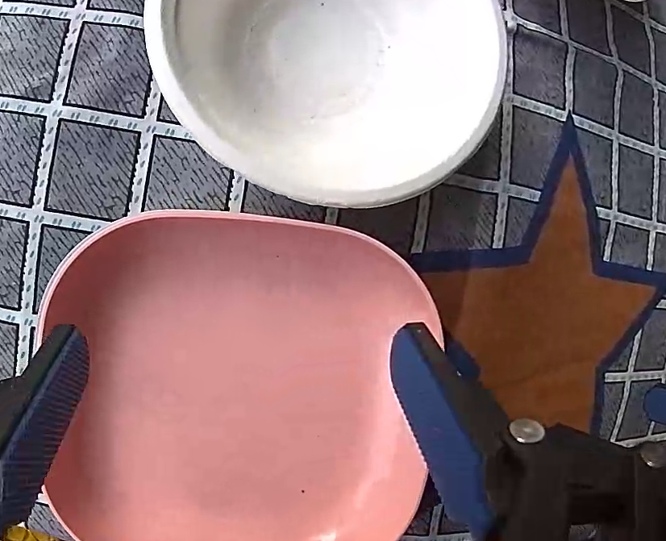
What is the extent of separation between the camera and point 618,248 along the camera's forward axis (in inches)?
12.01

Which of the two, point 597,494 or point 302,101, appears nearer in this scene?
point 597,494

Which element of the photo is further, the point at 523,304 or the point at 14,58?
the point at 523,304

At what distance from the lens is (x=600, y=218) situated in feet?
0.981

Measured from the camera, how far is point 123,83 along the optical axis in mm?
226

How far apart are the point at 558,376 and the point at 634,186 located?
140 mm

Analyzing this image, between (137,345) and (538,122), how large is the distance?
259 millimetres

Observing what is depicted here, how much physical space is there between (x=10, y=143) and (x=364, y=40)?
19.6cm

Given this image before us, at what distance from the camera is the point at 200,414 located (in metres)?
0.232

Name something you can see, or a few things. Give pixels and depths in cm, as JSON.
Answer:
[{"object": "grey checked cloth", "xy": [58, 72], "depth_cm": 21.6}, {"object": "pink square plate", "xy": [242, 387], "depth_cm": 23.5}]

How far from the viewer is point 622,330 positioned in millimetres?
313

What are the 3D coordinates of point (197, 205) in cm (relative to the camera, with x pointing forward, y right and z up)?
(24.1, -6.7, 3.2)

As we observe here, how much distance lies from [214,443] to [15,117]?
199 mm

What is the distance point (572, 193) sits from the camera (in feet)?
0.955

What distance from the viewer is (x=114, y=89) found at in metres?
0.225

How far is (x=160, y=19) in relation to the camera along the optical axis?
0.173 m

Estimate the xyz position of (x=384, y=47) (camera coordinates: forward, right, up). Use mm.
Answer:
(241, 30, 114)
